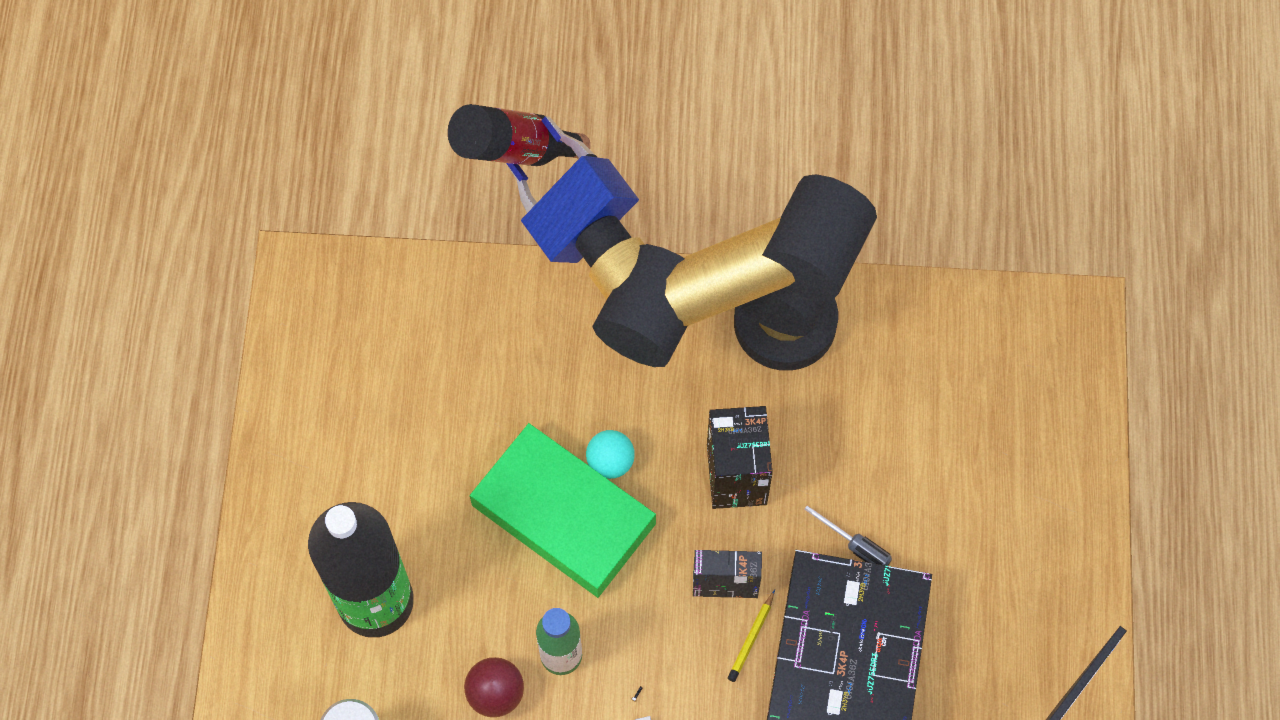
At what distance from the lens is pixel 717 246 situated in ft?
7.831

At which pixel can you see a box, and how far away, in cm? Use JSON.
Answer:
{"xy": [727, 573], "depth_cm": 241.9}

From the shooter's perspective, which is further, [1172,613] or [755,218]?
[755,218]

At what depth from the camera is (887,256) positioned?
3.390 metres

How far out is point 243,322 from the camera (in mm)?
3353

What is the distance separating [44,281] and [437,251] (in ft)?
3.222

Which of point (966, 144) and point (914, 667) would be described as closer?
point (914, 667)

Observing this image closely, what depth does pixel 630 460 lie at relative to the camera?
8.283ft

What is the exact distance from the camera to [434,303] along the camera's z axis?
264.0 cm

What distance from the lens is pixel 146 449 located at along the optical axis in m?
3.277

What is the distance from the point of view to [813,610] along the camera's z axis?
2439 millimetres

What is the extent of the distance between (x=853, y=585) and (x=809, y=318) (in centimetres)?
30.4

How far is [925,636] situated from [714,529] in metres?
0.271

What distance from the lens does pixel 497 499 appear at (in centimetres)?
250.5

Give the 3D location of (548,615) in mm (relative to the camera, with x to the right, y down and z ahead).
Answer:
(-98, 275, 2345)

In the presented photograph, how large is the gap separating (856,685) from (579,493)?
384 millimetres

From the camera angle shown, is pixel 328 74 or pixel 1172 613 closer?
pixel 1172 613

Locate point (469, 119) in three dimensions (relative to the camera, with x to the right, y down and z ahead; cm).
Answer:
(-18.8, -26.5, 240.6)
